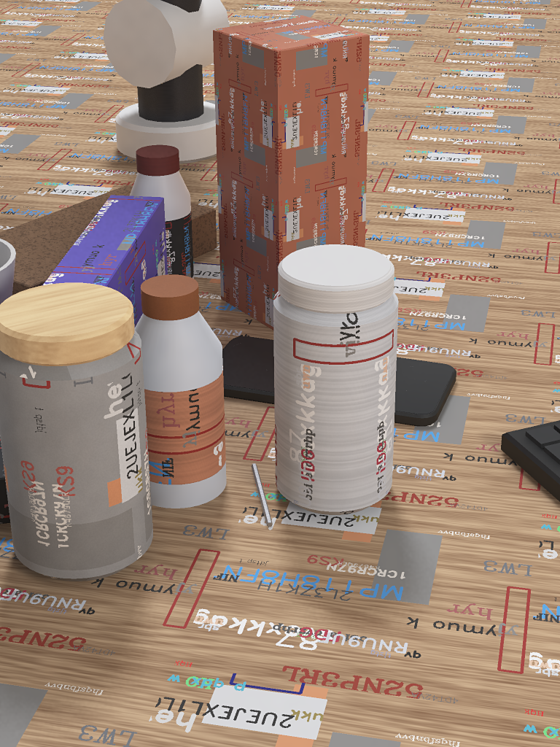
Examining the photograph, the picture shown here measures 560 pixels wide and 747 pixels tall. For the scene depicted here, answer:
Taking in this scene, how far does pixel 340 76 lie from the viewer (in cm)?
86.3

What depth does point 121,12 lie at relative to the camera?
120.8 centimetres

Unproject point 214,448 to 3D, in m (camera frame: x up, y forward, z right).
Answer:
(-0.040, 0.717, -0.035)

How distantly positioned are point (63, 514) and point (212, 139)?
682 millimetres

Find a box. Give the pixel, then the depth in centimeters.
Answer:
(287, 149), 86.0 centimeters

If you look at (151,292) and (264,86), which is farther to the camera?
(264,86)

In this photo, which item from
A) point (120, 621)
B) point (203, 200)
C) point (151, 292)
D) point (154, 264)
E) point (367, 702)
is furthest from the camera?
point (203, 200)

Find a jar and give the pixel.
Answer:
(335, 378)

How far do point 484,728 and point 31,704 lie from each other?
0.643 feet

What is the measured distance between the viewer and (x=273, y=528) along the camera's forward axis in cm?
70.4

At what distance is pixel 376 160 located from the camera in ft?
4.117

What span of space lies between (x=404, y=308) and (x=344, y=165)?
12.0cm

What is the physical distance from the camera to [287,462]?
0.707 metres

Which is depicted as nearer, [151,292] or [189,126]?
[151,292]

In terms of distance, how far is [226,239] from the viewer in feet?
3.086

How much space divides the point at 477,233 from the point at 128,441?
0.524 m

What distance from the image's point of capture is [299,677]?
1.959 ft

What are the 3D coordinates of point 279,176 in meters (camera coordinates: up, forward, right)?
(0.128, 0.864, 0.000)

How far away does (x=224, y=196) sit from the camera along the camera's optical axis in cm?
92.6
